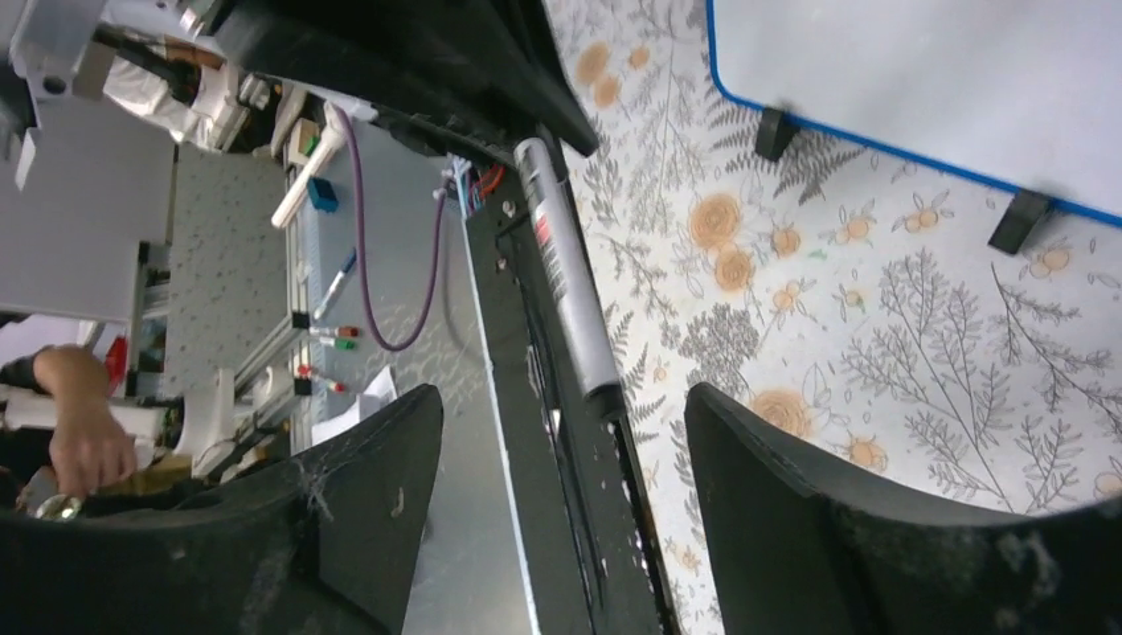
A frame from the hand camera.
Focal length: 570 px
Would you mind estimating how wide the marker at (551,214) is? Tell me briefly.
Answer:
Something like 13 mm.
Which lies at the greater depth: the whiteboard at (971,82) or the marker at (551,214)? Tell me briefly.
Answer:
Probably the whiteboard.
